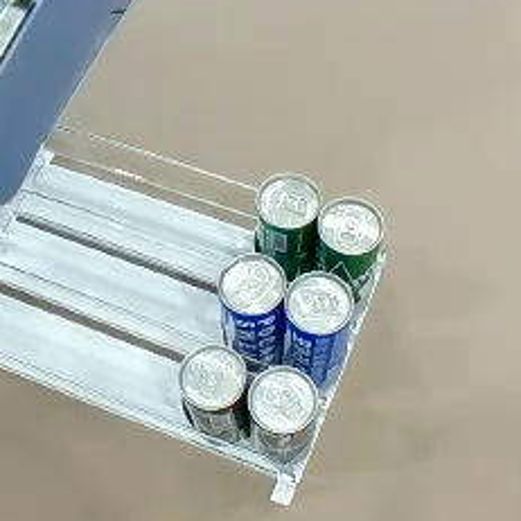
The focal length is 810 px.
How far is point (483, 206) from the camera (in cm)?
77.9
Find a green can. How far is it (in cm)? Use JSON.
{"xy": [289, 201], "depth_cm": 62.9}
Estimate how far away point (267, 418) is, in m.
0.586
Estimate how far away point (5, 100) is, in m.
0.543
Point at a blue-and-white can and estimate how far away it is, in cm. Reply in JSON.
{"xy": [253, 283], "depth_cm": 60.5}
